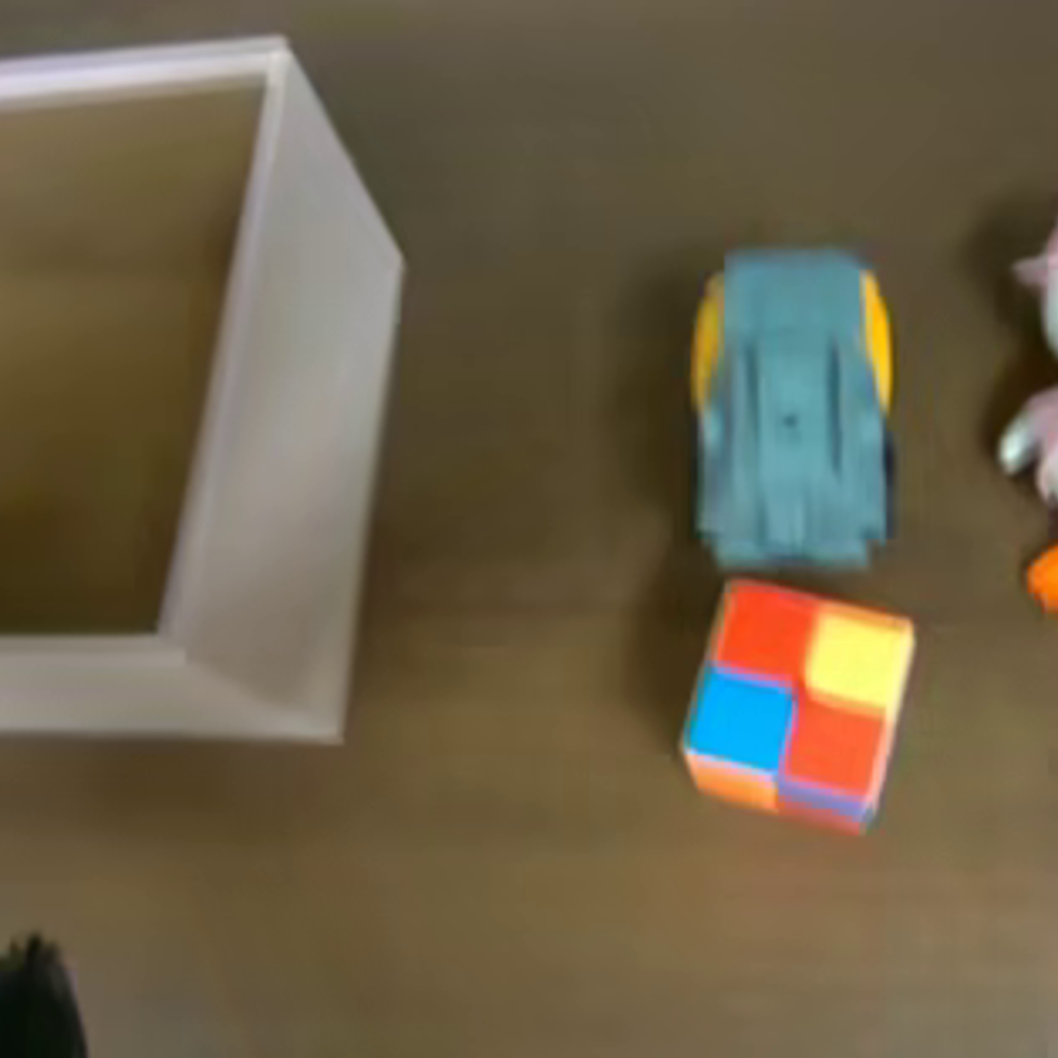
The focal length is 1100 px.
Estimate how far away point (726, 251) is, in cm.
39.2
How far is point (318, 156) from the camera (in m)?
0.34
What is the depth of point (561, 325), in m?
0.39
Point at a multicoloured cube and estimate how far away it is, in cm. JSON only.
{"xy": [806, 655], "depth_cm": 28.7}
